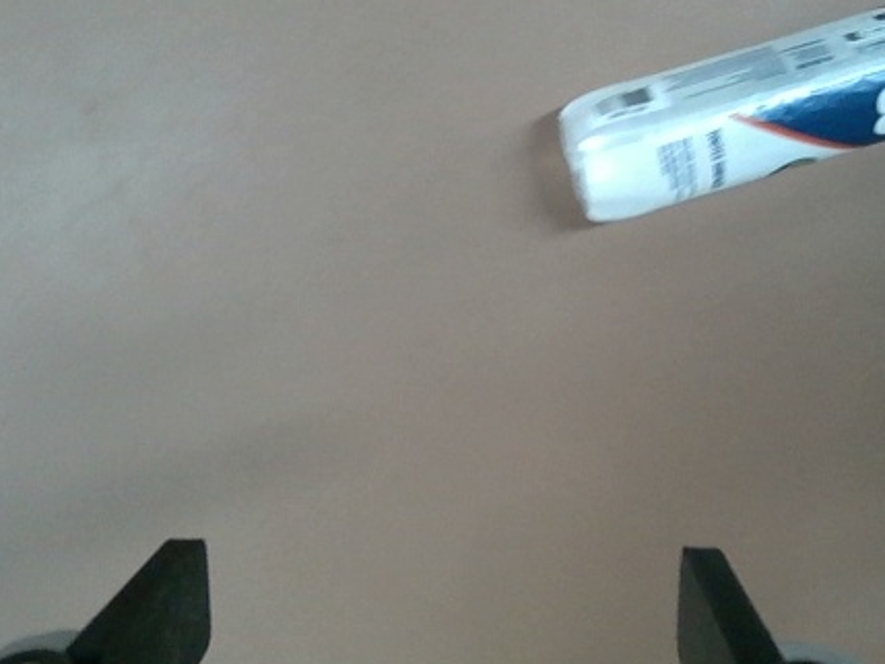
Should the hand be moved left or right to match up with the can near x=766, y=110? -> Right
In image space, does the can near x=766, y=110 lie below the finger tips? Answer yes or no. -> No
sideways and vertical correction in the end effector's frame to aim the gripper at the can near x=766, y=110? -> Right 15.3 centimeters, then up 13.4 centimeters
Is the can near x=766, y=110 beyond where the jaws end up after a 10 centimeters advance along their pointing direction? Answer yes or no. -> Yes
